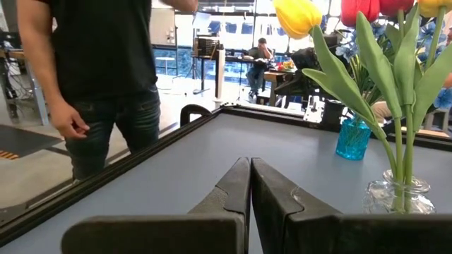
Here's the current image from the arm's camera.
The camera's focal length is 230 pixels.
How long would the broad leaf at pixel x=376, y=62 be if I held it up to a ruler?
about 88 millimeters
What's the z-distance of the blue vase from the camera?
about 512 millimeters
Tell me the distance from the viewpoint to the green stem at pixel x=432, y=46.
about 208 millimeters
